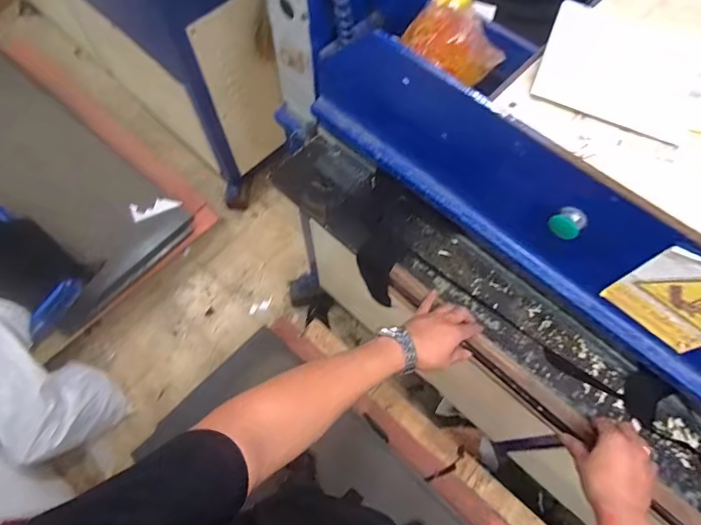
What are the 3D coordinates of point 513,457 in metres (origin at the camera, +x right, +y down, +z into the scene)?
(0.578, 0.691, 1.552)

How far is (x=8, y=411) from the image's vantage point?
4.393ft

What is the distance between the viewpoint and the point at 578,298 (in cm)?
66.4

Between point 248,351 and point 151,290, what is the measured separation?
0.590 m

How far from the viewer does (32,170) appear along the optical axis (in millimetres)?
2028

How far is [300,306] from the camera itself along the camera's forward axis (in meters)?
1.838

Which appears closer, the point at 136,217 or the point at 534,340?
the point at 534,340

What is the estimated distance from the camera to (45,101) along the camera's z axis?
79.64 inches

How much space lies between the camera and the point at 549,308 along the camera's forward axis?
73.5 centimetres

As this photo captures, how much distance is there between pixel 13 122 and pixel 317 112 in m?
1.911

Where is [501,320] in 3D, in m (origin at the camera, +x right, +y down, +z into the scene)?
(0.251, 0.097, 0.731)

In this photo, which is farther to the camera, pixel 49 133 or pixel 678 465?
pixel 49 133

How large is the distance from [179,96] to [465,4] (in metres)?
1.855

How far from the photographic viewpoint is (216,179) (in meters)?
2.052

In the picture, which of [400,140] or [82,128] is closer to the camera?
[400,140]

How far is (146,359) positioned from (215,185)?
0.839 m

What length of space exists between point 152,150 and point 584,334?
213.7 centimetres

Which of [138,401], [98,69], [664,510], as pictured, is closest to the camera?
[664,510]

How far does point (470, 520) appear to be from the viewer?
1448 millimetres

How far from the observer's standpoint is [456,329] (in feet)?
2.124

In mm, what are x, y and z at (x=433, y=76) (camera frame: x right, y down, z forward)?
(115, -257, 609)

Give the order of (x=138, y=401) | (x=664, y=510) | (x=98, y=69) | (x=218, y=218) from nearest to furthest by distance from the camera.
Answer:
(x=664, y=510) < (x=138, y=401) < (x=218, y=218) < (x=98, y=69)

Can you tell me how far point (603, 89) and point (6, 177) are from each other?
7.900ft
